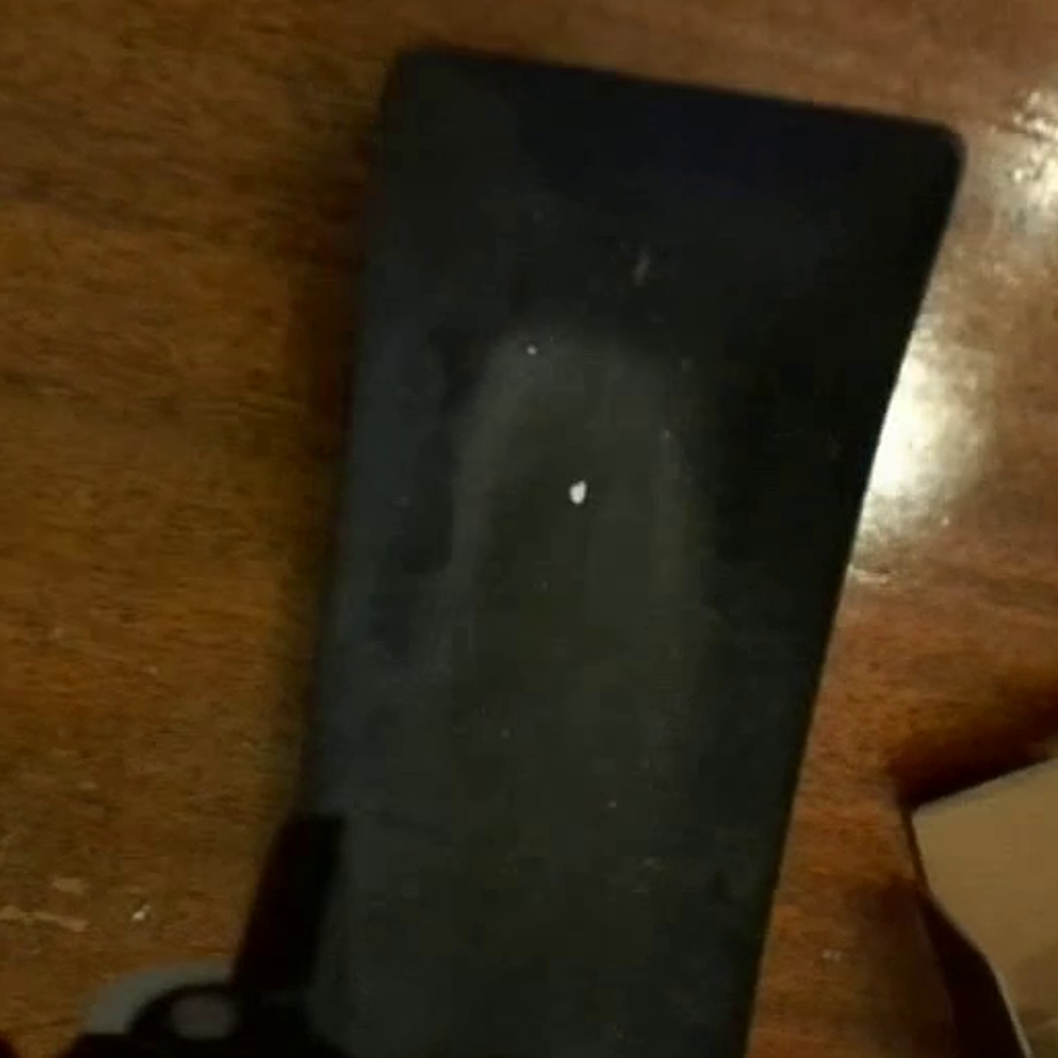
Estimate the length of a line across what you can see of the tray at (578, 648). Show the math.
Actual span: about 10.0 cm
Edge pixels: (336, 561), (820, 674)
Span in pixels = sqrt((820 - 336)^2 + (674 - 561)^2) = 497 px
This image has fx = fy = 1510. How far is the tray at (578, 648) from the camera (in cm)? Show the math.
Depth = focal length * actual span / span in pixels = 1510 * 10.0 / 497 = 30.4 cm
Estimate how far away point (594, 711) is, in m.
0.305
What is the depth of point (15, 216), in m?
0.280
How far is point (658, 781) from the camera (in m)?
0.311
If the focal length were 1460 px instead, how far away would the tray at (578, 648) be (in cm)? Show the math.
Depth = focal length * actual span / span in pixels = 1460 * 10.0 / 497 = 29.4 cm
